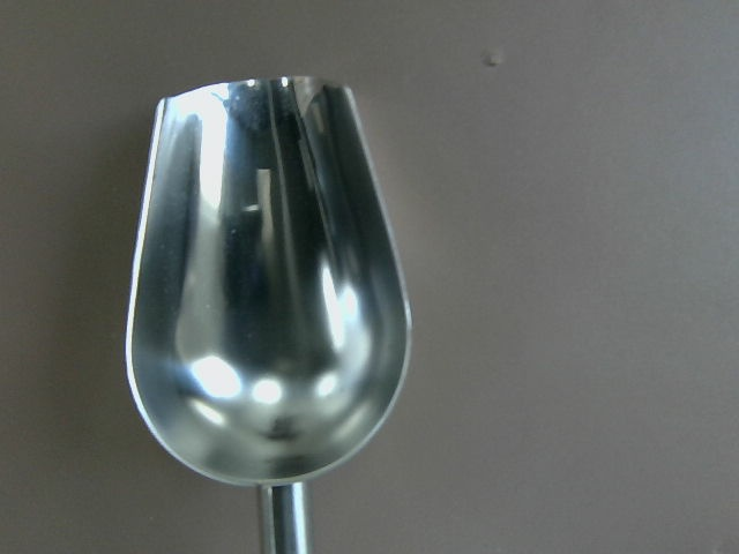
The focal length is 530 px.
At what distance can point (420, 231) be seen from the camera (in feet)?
0.68

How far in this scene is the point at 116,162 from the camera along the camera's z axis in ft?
0.67

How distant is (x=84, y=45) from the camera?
0.654 ft

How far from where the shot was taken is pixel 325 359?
0.19 meters

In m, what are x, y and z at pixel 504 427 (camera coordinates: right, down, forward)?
(0.054, 0.062, 0.218)

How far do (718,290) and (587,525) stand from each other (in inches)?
4.34

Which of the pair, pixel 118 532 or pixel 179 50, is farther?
pixel 118 532

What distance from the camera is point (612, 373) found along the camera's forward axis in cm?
21.5

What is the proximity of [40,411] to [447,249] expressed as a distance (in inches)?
6.95

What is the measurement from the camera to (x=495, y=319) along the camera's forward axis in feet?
0.70

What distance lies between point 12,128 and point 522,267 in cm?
20.4

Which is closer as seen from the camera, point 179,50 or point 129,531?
point 179,50

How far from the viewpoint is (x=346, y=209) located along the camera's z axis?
195mm

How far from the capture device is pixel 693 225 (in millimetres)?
207

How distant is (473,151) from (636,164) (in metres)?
0.06

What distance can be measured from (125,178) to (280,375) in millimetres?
97

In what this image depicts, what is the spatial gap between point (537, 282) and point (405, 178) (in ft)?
0.22

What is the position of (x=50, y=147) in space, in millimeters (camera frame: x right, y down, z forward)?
(-123, -49, 204)

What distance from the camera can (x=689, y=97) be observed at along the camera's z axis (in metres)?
0.20

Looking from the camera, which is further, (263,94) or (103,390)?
(103,390)

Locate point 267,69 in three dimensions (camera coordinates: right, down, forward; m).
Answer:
(-0.039, -0.077, 0.199)
